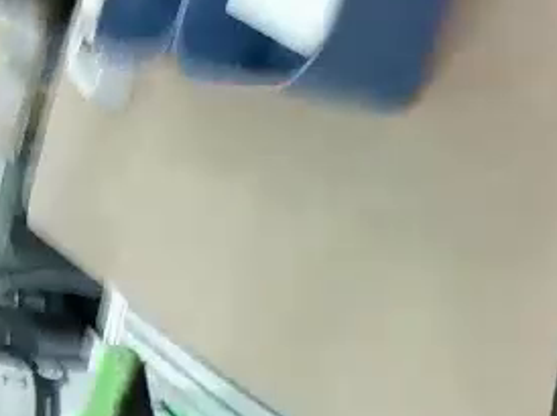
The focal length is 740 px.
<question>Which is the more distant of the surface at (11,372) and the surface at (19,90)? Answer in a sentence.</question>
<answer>It's the surface at (19,90).</answer>
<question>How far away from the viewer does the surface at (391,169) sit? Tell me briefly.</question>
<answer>Maybe 49.1cm.</answer>
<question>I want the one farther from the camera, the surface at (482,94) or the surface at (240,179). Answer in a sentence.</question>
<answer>My answer is the surface at (240,179).</answer>
